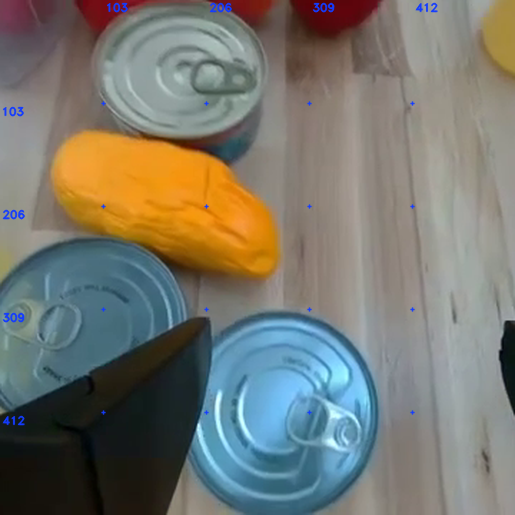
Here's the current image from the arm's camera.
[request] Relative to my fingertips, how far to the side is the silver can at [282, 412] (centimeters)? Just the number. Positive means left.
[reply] +2.3
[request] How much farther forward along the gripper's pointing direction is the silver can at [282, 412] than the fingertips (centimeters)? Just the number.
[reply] 6.8
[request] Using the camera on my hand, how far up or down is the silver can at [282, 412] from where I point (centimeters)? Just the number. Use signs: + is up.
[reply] -7.6
